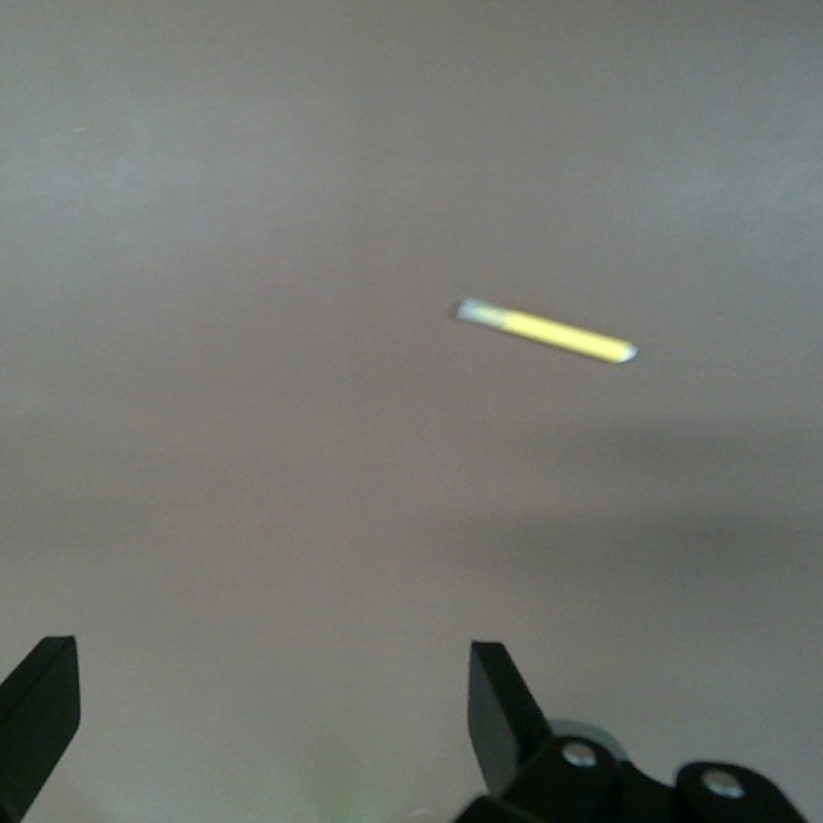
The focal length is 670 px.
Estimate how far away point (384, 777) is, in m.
0.606
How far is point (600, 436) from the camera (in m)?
0.526
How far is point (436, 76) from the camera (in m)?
0.483
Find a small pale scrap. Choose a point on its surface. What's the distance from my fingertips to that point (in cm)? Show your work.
Where the fingertips would meet: at (281, 655), depth ≈ 16.4 cm
Small pale scrap: at (520, 324), depth ≈ 51.0 cm
Forward = object depth − fingertip depth = 51.0 − 16.4 = 34.6 cm
Right of the fingertips ≈ 16.1 cm
Down from the fingertips ≈ -12.9 cm
Straight-line distance = √(forward² + right² + down²) = √(34.6² + 16.1² + (-12.9)²) = 40.3 cm
